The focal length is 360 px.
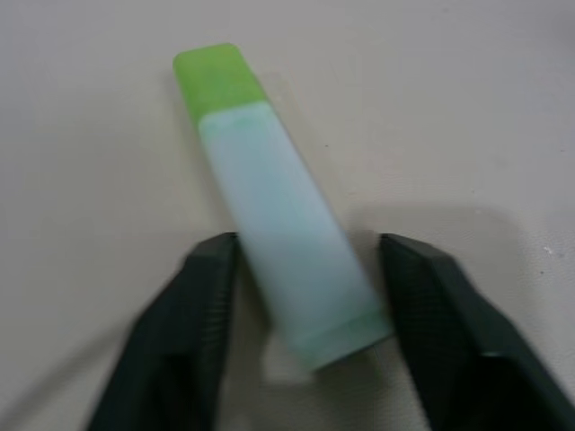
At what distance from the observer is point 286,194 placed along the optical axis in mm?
96

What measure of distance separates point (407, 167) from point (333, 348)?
0.215ft

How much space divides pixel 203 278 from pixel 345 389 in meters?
0.045

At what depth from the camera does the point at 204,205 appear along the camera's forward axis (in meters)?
0.109

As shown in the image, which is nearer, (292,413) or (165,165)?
(292,413)

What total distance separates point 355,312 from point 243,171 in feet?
0.156

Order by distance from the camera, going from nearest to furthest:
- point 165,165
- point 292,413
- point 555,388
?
point 555,388, point 292,413, point 165,165

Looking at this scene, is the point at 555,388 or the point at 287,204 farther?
the point at 287,204

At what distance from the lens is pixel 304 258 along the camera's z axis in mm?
88

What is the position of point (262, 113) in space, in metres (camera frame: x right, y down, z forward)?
(-0.007, -0.031, 0.108)

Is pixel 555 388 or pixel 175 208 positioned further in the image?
pixel 175 208

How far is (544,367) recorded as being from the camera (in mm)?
62

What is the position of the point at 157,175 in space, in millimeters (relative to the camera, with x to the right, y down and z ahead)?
(-41, -13, 113)

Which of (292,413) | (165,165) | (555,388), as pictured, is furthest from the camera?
(165,165)

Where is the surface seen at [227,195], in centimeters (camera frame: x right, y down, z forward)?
(-1.6, -0.6, 9.9)

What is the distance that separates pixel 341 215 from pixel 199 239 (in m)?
0.043

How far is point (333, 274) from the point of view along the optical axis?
0.086 m

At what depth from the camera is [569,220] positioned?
0.361ft

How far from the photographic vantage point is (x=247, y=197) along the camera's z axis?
0.314ft

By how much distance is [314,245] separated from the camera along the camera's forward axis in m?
0.090

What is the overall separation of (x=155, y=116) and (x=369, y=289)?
91 mm

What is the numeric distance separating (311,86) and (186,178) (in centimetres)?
5.7

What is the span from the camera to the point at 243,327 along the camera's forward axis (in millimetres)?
94
